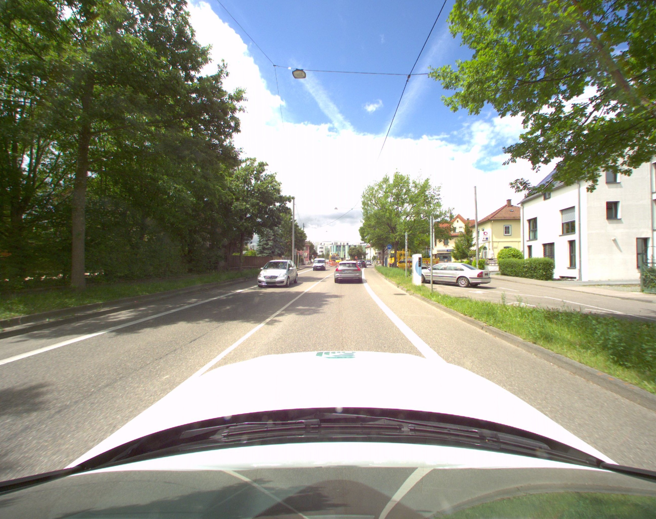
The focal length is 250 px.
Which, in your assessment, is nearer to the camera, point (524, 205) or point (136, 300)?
point (136, 300)

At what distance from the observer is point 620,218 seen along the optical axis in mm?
18741

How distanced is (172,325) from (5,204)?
9.19 metres

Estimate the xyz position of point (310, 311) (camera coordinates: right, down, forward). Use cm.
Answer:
(-68, 157, 737)

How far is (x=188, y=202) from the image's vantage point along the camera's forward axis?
35.2 feet

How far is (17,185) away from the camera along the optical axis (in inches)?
354

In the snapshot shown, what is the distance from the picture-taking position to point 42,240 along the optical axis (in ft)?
34.4

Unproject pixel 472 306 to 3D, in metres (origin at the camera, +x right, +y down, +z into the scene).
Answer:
(4.04, 1.37, 7.09)

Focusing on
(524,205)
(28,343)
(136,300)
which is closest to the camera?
(28,343)

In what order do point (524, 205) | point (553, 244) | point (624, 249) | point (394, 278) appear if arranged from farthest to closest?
point (524, 205) > point (553, 244) > point (624, 249) > point (394, 278)

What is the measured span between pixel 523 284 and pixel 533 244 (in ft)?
38.5

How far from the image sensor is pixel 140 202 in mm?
12167

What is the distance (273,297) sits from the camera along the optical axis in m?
10.4

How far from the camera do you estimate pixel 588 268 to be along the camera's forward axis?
1906 centimetres

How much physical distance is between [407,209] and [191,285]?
20.6 metres

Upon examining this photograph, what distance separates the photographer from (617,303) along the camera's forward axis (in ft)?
30.7

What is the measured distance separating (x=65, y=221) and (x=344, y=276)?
13924mm

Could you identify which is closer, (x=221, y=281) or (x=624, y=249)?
(x=221, y=281)

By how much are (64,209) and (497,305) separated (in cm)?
1730

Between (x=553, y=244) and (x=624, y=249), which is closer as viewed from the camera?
(x=624, y=249)

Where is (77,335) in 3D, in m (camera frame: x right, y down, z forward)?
(-5.38, 1.60, 5.17)

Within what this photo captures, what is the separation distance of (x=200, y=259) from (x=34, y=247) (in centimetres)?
987

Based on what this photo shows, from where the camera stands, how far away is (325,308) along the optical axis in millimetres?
7689
